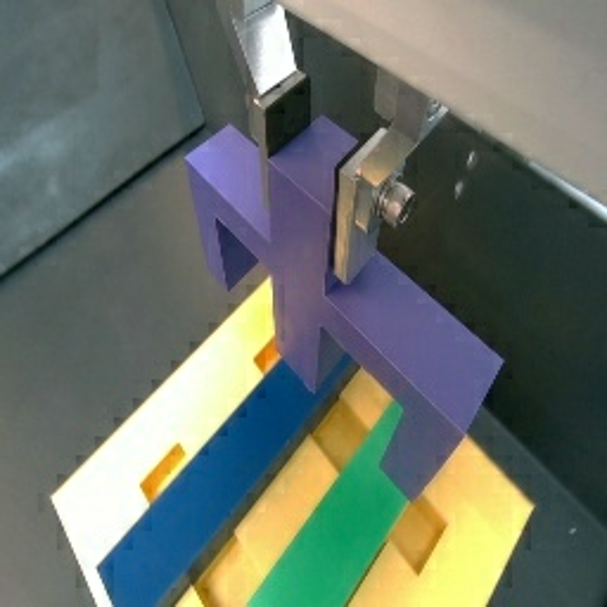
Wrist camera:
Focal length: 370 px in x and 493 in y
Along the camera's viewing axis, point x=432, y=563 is twenty-three centimetres out.
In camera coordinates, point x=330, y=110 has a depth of thirty-three centimetres.
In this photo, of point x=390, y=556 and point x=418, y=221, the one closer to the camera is point x=390, y=556.
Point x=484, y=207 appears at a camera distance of twenty-seven centimetres.
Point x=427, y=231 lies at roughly thirty-one centimetres from the camera.
